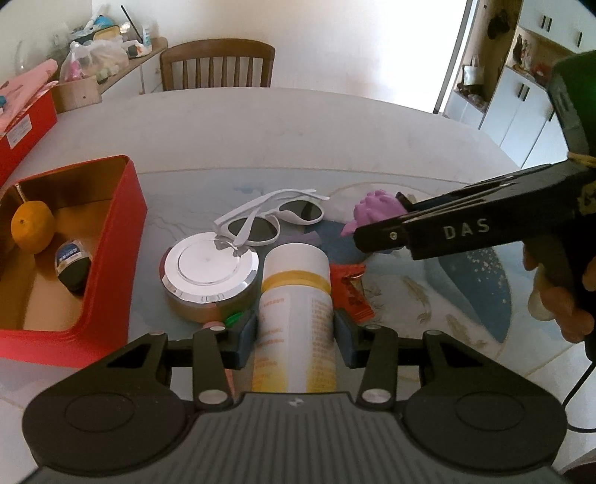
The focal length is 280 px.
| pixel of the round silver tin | (210, 276) |
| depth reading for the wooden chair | 0.841 meters. |
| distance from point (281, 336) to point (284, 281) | 0.033 meters. |
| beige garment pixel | Not in view. |
